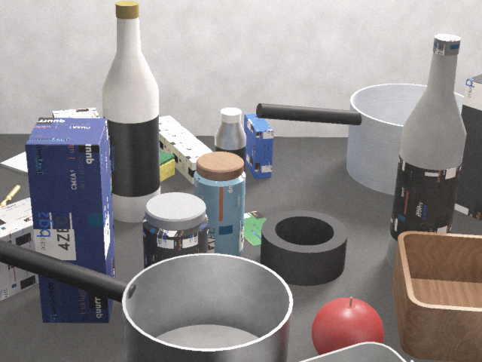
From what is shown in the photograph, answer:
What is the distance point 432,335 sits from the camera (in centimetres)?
85.5

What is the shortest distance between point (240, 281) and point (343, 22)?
2.733 ft

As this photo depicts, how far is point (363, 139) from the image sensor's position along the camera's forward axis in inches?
48.25

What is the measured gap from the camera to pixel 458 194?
1174 millimetres

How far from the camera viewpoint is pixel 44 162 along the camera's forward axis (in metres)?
0.822

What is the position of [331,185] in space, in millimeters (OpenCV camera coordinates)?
(142, 8, 1249)

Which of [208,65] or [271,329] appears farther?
[208,65]

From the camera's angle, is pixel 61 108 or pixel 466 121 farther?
pixel 61 108

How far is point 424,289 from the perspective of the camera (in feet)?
3.243

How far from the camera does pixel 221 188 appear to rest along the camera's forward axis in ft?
3.222

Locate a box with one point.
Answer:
(258, 146)

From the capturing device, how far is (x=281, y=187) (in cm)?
124.0

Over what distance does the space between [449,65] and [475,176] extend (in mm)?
271

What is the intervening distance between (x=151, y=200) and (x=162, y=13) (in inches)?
27.49

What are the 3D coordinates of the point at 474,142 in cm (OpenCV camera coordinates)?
(33.0, -5.4, 112.9)

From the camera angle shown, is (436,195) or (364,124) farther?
(364,124)

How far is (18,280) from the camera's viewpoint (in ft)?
3.136

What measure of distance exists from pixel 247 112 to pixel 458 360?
0.875 meters
